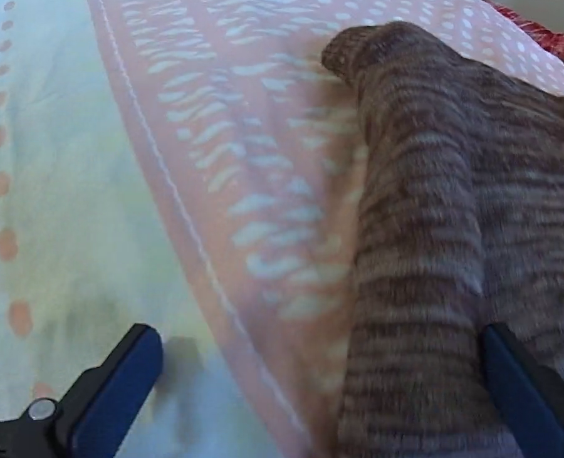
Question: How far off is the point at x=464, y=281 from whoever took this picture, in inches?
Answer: 4.3 in.

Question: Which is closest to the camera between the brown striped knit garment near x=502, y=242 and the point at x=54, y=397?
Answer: The point at x=54, y=397.

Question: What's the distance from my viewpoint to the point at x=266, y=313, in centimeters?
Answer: 13.1 cm.

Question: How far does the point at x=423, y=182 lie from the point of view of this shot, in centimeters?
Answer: 12.2 cm.

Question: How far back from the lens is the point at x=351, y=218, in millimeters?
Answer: 153 mm.

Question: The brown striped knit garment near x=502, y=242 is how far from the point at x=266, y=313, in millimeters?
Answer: 97 mm.

